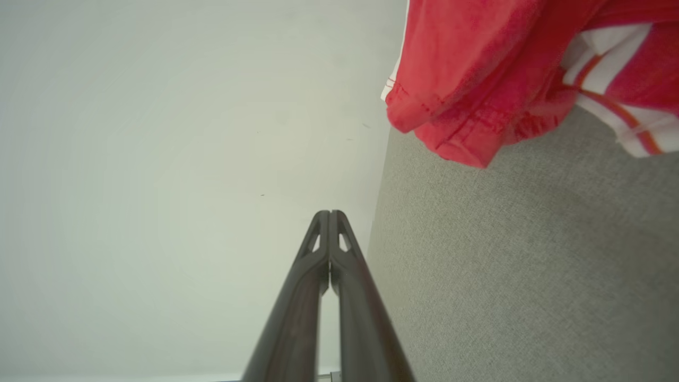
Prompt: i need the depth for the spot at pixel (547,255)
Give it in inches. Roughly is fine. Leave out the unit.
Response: 5

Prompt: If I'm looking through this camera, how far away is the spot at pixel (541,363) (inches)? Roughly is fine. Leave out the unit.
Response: 5

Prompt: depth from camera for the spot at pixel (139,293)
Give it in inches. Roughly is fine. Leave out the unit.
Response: 24

